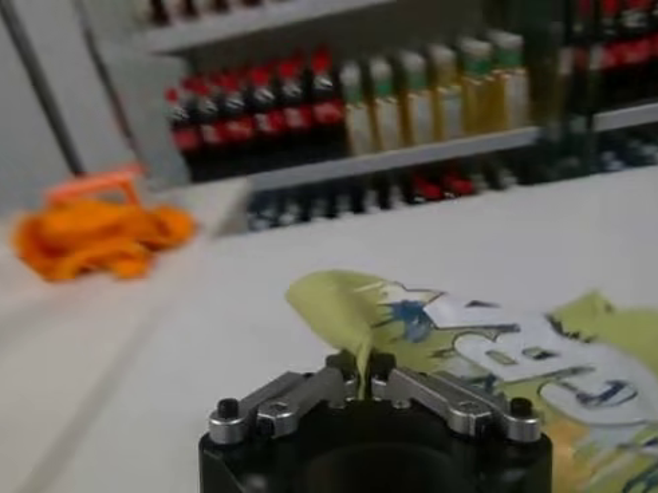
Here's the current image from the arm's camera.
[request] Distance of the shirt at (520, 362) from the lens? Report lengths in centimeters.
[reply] Estimated at 30.3 cm.
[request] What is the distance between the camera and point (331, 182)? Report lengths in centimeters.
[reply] 132.7 cm.
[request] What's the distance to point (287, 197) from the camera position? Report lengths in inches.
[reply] Roughly 50.9 in.
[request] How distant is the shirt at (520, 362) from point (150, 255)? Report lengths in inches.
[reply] Around 20.1 in, point to point.
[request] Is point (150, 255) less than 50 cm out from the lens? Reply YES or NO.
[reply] NO
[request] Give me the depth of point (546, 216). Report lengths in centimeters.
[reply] Approximately 49.6 cm.
